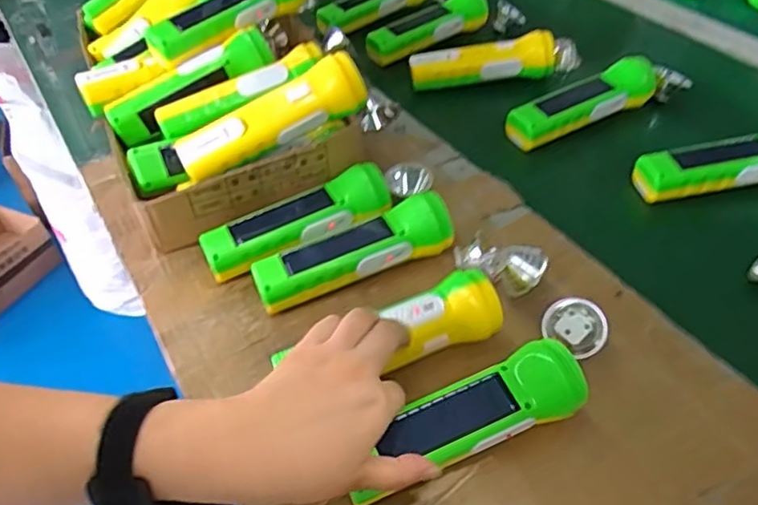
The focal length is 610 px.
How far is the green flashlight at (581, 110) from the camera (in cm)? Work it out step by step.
Endpoints: (508, 138), (656, 70)
Real size ≈ 17.4 cm
Size in pixels = √((656 − 508)² + (138 − 70)²) = 163 px
Depth = focal length × real size / size in pixels = 610 × 17.4 / 163 = 65.1 cm
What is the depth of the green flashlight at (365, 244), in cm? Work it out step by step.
Endpoints: (256, 291), (449, 213)
Real size ≈ 17.2 cm
Size in pixels = √((449 − 256)² + (291 − 213)²) = 208 px
Depth = focal length × real size / size in pixels = 610 × 17.2 / 208 = 50.4 cm
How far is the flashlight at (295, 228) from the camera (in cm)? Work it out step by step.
Endpoints: (206, 261), (385, 181)
Real size ≈ 17.0 cm
Size in pixels = √((385 − 206)² + (261 − 181)²) = 196 px
Depth = focal length × real size / size in pixels = 610 × 17.0 / 196 = 52.9 cm
